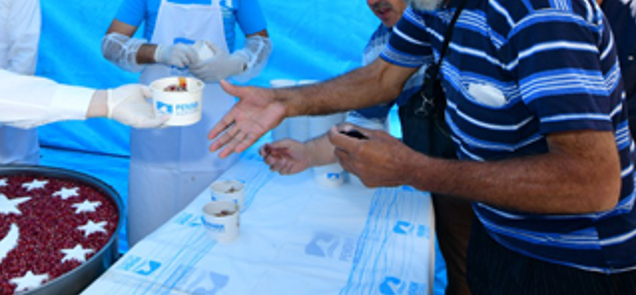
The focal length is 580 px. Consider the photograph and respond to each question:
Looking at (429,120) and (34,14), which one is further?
(34,14)

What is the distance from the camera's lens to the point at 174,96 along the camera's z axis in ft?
6.79

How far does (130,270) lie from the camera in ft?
6.28

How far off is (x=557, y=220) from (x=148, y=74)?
3030mm

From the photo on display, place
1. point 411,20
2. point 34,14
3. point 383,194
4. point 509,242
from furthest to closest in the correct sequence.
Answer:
point 34,14
point 383,194
point 411,20
point 509,242

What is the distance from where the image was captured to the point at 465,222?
10.5 ft

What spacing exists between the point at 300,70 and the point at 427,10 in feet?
12.0

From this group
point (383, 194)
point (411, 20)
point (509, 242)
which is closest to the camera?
point (509, 242)

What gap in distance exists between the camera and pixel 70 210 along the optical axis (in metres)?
2.63

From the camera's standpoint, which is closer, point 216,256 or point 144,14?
point 216,256

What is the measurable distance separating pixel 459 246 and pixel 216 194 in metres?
1.40

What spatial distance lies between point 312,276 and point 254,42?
255 cm

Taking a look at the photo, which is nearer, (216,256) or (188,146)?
(216,256)

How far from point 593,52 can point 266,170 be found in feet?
6.08

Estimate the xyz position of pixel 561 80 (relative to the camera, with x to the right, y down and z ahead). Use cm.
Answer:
(57, -17, 158)

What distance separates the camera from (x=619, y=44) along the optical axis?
340 cm

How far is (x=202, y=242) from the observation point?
2.18 m

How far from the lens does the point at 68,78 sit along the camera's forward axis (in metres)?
6.25

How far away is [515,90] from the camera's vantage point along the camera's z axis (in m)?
1.74

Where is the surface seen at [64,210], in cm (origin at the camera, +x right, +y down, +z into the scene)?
(-121, 31, 263)

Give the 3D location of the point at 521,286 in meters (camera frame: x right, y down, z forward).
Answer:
(0.58, 0.40, 1.96)

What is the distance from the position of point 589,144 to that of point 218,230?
121 cm

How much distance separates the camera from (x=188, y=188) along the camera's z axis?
13.6ft
